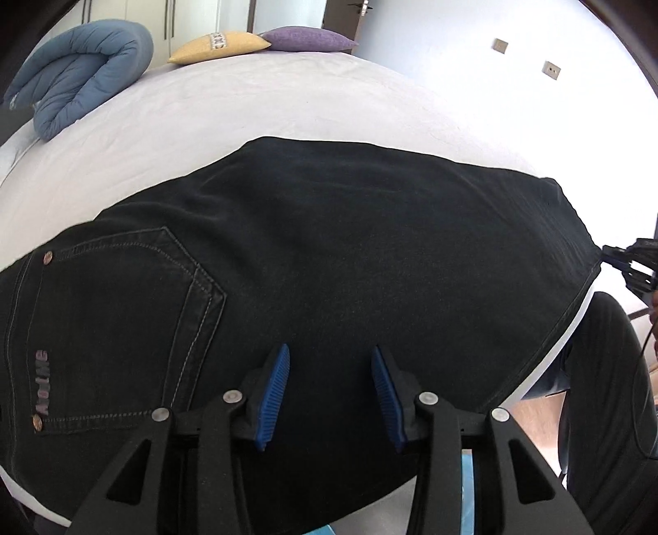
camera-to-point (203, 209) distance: 6.0 in
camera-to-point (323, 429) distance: 4.2 in
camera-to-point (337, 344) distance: 5.0 in
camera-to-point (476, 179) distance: 8.3 in
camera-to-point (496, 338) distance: 5.3 in
